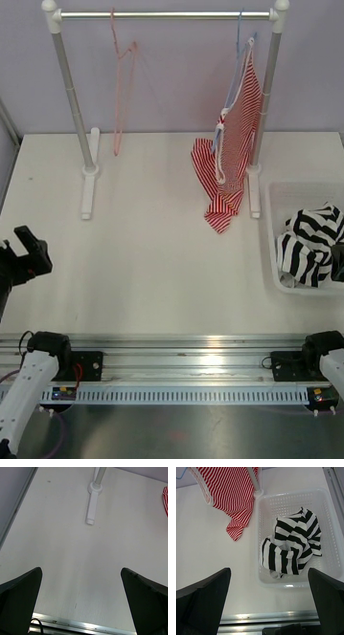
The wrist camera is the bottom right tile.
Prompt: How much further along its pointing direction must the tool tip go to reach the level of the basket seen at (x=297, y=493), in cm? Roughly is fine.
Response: 41 centimeters

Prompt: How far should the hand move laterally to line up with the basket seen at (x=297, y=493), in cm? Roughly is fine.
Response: right: 10 centimeters

